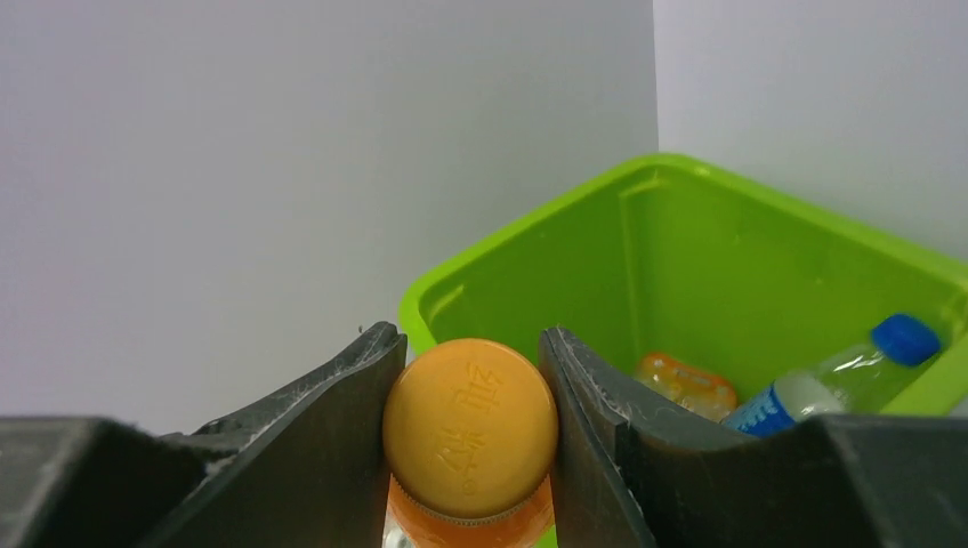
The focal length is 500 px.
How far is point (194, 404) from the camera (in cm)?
60.7
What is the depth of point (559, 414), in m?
0.11
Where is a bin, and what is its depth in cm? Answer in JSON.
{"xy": [677, 262], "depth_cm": 49.4}
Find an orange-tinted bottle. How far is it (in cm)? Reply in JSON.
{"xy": [468, 416], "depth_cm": 10.1}
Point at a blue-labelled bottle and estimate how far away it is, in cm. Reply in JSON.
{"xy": [858, 379], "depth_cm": 31.7}
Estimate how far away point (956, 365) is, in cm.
24.9
